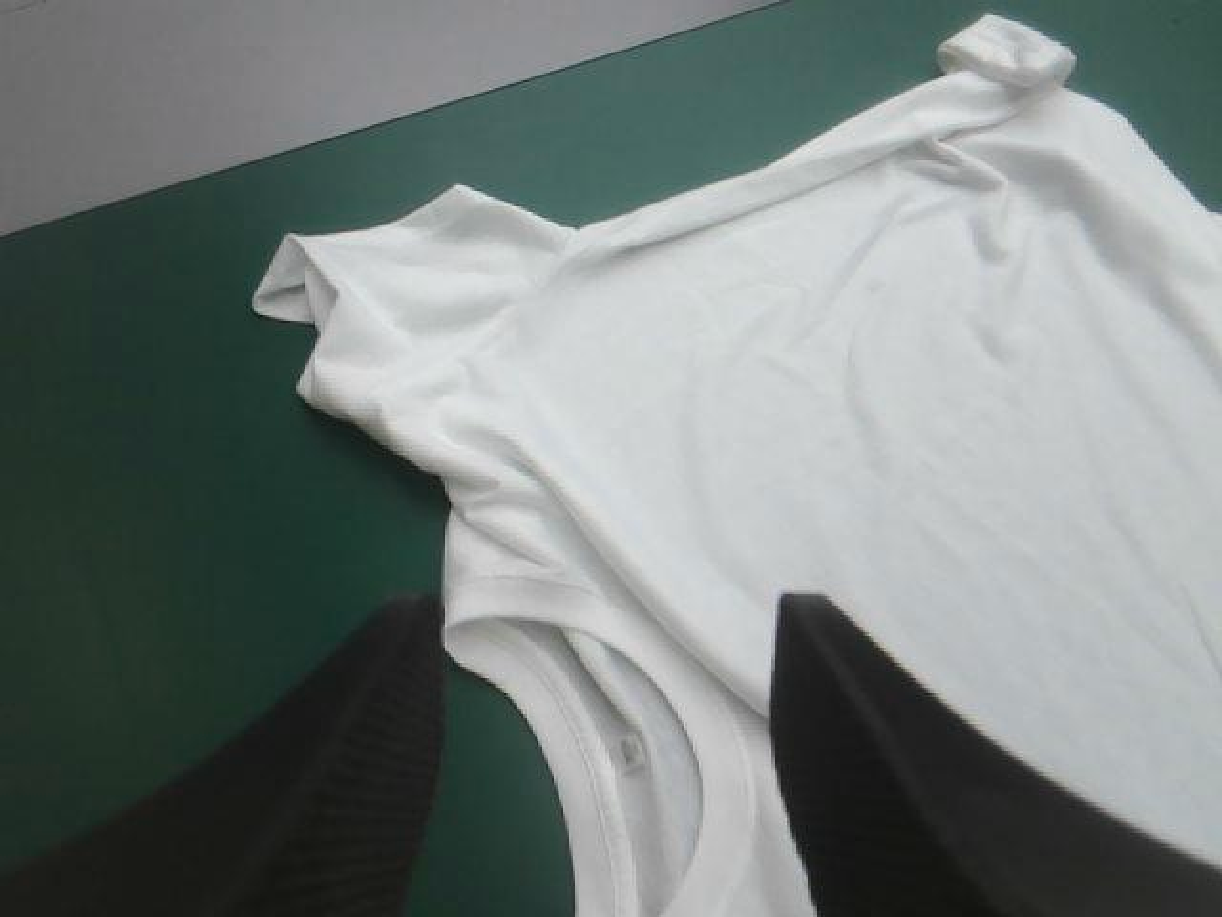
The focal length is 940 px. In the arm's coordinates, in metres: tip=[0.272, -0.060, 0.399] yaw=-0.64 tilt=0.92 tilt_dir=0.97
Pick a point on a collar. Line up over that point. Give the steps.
Collar: pixel (631, 767)
Going straight down, the gripper lands at: (653, 902)
Offset right in the picture: about -0.007 m
Offset up in the picture: about 0.053 m
Picture right, in the arm's axes = (cos(yaw), sin(yaw)) = (cos(-0.64), sin(-0.64)) = (0.802, -0.597)
Picture up, in the arm's axes = (-sin(yaw), cos(yaw)) = (0.597, 0.802)
Move = offset right * picture right + offset up * picture up = -0.007 * (0.802, -0.597) + 0.053 * (0.597, 0.802) = (0.026, 0.047) m
Target = tip + move = (0.272, -0.060) + (0.026, 0.047) = (0.298, -0.013) m
Distance to move = sqrt(0.026^2 + 0.047^2) = 0.054 m
Lined up before the move (within 0.02 m)? 0.054 >= 0.02, so no
